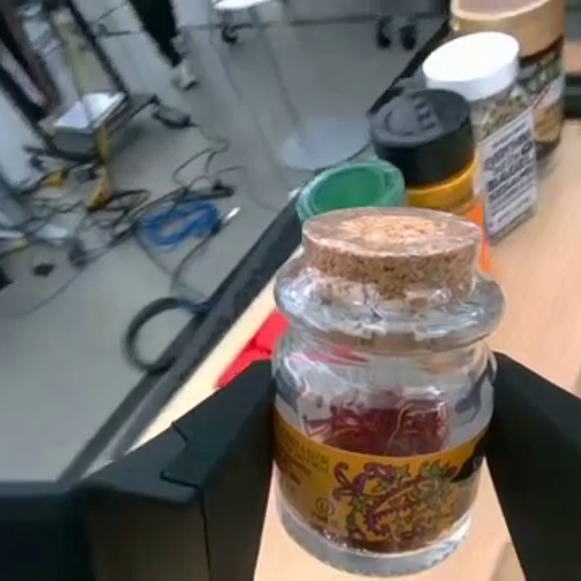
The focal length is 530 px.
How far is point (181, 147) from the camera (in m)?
2.586
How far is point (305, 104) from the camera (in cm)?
250.2
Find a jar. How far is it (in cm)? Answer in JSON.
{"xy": [389, 304], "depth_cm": 7.7}
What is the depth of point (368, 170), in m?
0.214
